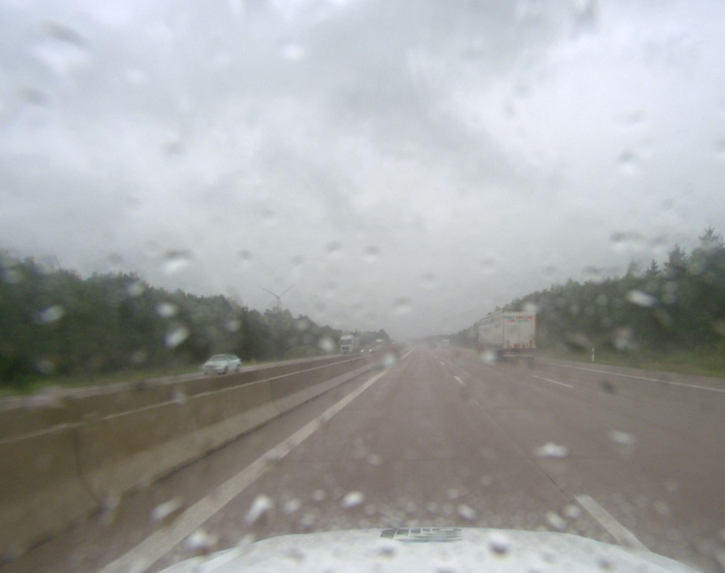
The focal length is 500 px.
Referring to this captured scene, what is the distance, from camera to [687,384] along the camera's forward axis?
15.1 m

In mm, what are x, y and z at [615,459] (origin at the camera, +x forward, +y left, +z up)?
(5818, -3242, -2167)

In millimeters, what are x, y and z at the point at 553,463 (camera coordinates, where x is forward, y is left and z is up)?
(5585, -2316, -2100)

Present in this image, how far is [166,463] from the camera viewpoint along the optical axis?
235 inches

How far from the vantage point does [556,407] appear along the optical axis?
35.7 feet

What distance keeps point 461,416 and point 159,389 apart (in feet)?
20.6

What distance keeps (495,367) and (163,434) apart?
3262 cm

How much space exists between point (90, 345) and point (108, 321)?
3155mm

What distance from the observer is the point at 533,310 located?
36.2 metres

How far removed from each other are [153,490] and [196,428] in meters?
1.76

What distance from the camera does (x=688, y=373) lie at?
793 inches

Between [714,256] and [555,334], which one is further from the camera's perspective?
[714,256]

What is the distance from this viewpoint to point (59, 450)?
4.55m

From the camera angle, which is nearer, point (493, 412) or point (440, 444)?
point (440, 444)

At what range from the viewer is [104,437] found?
5.21m

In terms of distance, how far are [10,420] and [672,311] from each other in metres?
52.3

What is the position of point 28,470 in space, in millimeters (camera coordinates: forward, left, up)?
(4239, 2693, -1506)

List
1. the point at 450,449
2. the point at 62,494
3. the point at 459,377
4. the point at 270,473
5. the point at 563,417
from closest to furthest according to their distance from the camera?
the point at 62,494 → the point at 270,473 → the point at 450,449 → the point at 563,417 → the point at 459,377

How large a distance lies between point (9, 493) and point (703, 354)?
158 ft

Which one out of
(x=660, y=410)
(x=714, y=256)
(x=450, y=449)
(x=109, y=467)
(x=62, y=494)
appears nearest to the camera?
(x=62, y=494)

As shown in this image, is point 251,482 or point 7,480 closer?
point 7,480

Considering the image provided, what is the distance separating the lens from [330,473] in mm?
5713

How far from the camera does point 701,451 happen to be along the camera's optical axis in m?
6.10
